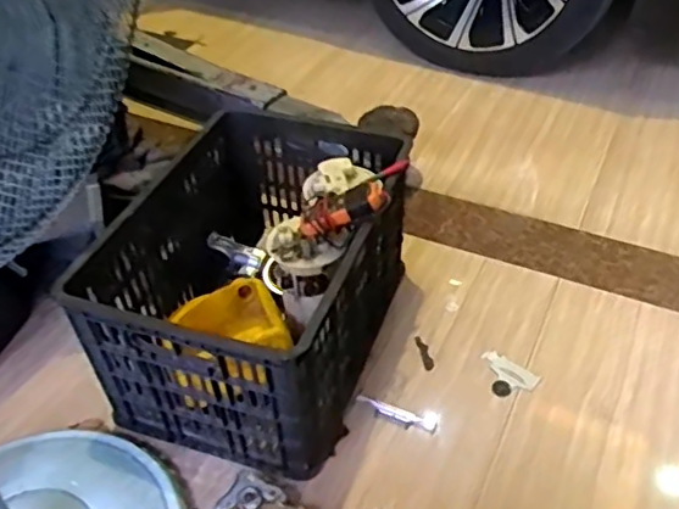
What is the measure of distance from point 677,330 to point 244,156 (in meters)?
0.791

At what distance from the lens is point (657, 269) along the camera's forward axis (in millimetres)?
1256

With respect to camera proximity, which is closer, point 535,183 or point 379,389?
point 379,389

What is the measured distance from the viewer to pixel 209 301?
1.096 m

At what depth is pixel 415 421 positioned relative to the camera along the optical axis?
1036mm

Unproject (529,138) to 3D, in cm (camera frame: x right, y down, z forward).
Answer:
(44.6, -27.3, 161.5)

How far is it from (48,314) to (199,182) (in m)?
0.321

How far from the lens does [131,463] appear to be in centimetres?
95.2

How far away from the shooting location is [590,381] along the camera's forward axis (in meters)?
1.074

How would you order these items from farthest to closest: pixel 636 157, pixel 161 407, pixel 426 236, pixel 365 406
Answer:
pixel 636 157 → pixel 426 236 → pixel 365 406 → pixel 161 407

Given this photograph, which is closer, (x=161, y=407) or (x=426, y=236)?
(x=161, y=407)

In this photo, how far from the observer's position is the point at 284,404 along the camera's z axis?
0.843 metres

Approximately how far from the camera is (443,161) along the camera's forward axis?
1.553 metres

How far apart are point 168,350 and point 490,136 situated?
3.409ft

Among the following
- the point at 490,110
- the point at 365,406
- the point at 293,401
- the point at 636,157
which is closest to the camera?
the point at 293,401

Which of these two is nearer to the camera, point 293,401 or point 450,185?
point 293,401

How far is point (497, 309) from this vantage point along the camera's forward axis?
119.8cm

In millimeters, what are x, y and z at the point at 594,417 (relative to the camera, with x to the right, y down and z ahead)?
(381, 243, 1024)

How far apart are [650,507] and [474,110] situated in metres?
1.080

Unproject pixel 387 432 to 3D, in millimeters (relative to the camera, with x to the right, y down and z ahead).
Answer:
(70, 263, 1020)

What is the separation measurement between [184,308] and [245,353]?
12.88 inches

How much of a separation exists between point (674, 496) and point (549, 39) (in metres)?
1.177

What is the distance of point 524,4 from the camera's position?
1.697 m
